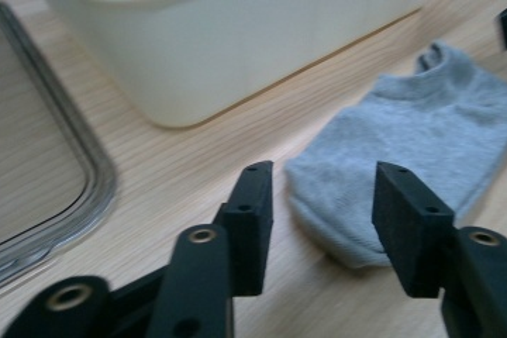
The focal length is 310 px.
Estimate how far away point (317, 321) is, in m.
0.116
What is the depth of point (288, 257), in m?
0.133
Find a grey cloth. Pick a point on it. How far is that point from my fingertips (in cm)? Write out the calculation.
Where the fingertips would meet: pixel (320, 189), depth ~ 11.4 cm
Grey cloth: pixel (431, 123), depth ~ 16.9 cm
Forward = object depth - fingertip depth = 16.9 - 11.4 = 5.5 cm
Right of the fingertips ~ 6.7 cm
Down from the fingertips ~ -3.3 cm
Total distance = sqrt(forward**2 + right**2 + down**2) = sqrt(5.5**2 + 6.7**2 + (-3.3)**2) = 9.3 cm
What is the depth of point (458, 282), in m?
0.066
